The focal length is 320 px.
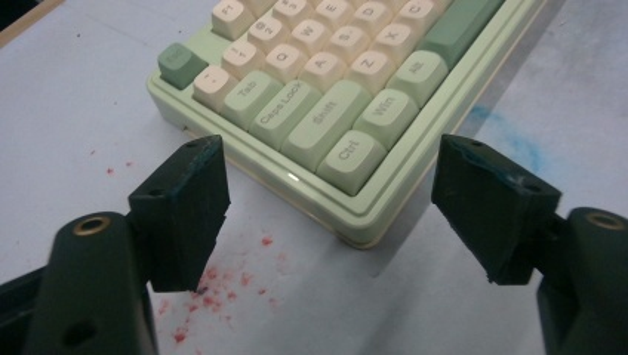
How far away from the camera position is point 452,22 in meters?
0.14

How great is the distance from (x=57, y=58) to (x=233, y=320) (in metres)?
0.27

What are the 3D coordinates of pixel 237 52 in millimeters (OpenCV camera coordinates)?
(-36, -59, 152)

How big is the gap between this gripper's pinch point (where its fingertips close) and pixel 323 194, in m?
0.02

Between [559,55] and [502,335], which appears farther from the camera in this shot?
[559,55]

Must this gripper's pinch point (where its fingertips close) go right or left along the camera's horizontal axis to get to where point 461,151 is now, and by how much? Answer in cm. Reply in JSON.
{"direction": "right", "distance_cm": 3.7}

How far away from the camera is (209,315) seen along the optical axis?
0.424 feet

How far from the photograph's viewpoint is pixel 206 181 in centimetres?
9.1

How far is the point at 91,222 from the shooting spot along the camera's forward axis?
72mm

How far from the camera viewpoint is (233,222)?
0.485 feet

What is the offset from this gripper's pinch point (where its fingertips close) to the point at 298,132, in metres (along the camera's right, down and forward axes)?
(-0.011, -0.013, 0.018)

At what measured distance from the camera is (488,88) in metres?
0.15

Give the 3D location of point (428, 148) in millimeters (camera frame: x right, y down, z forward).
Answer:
(44, -11, 124)

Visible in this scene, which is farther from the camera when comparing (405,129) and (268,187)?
(268,187)

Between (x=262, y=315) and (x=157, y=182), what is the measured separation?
2.86 inches

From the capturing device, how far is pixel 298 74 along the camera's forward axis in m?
0.15

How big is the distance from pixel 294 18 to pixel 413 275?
13.0 cm

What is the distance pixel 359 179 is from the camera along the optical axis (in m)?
0.12

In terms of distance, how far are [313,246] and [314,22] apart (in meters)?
0.10

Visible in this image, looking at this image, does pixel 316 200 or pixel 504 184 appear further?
pixel 316 200

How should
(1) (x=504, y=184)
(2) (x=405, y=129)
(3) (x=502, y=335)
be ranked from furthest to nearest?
1. (2) (x=405, y=129)
2. (3) (x=502, y=335)
3. (1) (x=504, y=184)

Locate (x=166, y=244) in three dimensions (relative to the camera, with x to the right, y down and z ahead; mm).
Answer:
(-35, 16, 75)

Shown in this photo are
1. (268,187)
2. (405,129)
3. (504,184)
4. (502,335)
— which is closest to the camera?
(504,184)

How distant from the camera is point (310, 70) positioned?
140mm

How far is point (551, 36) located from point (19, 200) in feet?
0.99

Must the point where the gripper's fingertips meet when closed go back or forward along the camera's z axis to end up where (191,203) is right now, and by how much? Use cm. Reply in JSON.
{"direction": "back", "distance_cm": 2.6}

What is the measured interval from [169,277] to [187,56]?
116 mm
